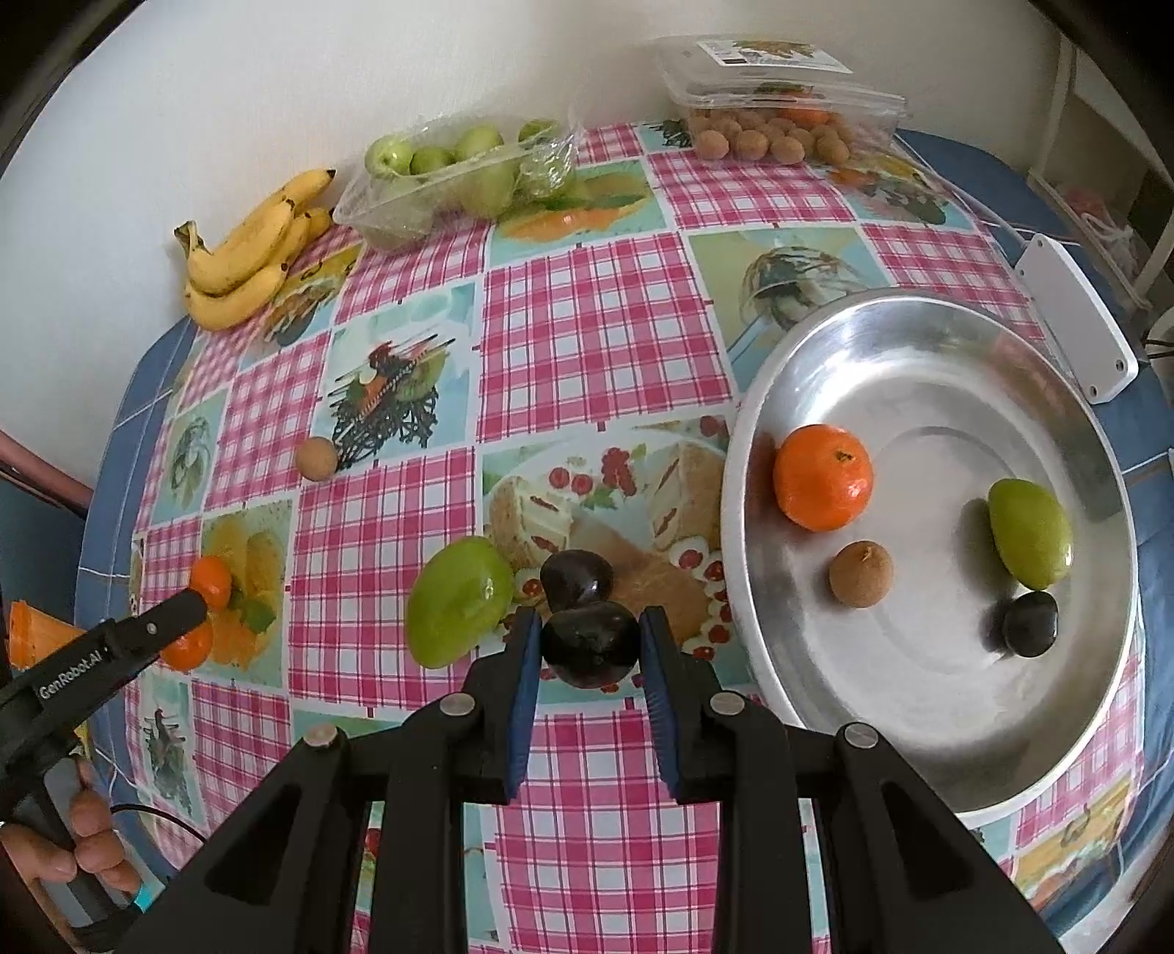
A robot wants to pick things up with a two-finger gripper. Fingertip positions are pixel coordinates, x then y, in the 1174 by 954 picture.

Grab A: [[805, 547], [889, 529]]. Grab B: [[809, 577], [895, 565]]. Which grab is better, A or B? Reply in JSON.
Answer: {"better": "B", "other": "slips"}

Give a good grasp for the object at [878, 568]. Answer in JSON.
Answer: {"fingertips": [[790, 584], [912, 572]]}

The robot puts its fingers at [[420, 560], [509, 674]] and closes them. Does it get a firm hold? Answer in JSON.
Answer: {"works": true}

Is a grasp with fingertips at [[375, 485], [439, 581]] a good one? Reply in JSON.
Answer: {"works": false, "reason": "finger_hits_object"}

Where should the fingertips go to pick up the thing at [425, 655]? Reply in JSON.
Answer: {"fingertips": [[416, 557], [529, 665]]}

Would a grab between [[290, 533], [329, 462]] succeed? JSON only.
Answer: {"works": false, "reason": "finger_hits_object"}

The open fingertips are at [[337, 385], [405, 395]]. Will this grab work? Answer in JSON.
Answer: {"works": false, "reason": "misses"}

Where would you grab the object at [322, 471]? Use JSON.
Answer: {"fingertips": [[305, 500], [344, 428]]}

